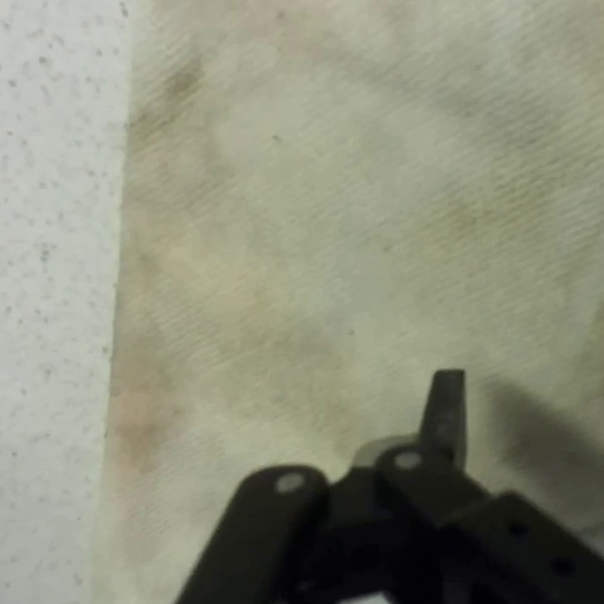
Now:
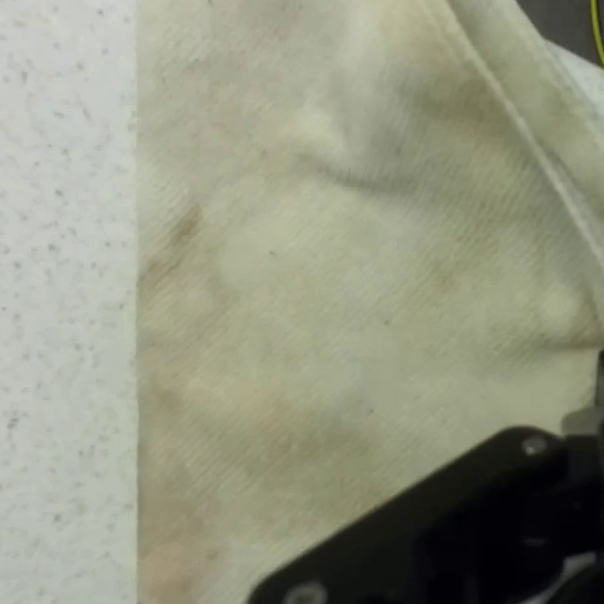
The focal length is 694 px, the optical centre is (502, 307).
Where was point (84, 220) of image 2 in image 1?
[69, 26]
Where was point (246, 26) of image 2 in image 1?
out of view
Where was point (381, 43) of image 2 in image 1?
out of view
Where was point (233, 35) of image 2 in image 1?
out of view
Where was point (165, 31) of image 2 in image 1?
out of view
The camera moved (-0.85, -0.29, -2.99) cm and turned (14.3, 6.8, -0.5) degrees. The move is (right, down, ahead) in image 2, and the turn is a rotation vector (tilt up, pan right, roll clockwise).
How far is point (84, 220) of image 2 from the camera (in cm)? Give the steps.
Same point in image 1: (69, 26)
Lens distortion: small
Corrected for the turn = (69, 26) rotated by (-14.3, -6.8, 0.5) degrees = (-17, 194)
Disparity in x = -17 − 84 = -101 px
Pixels from centre = -17 − 502 = -519 px
Depth = (focal length × move right − pixels from centre × move ahead) / disparity = (694 × (-0.85) − (-519) × (-2.99)) / (-101) = (-589.9 − 1551.81) / (-101) = -2141.71 / (-101) = 21.2 cm
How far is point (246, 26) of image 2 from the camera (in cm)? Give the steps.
Same point in image 1: out of view, so can't triangulate
Estimated depth ≈ 19.3 cm
